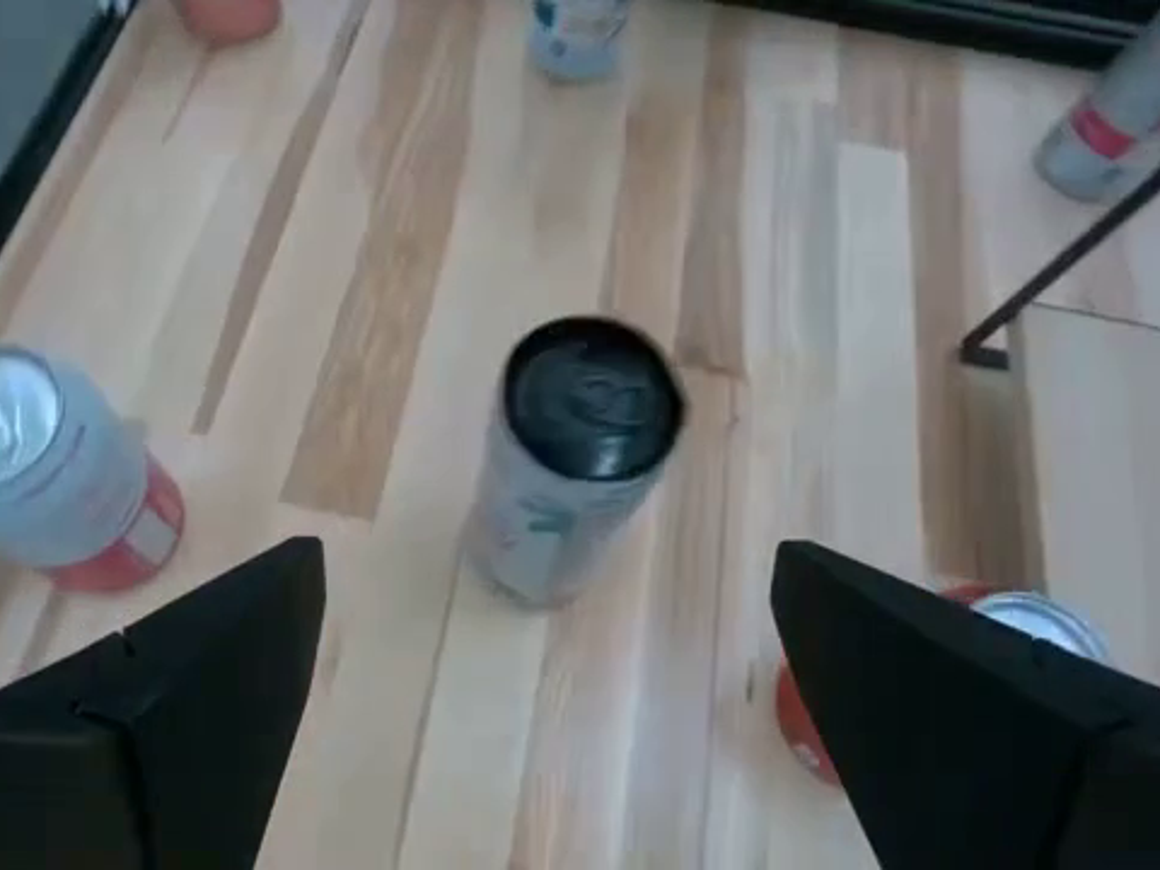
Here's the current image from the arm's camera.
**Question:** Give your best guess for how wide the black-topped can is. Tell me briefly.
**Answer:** Just about 49 millimeters.

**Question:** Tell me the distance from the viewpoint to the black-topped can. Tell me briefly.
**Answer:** It's about 227 millimeters away.

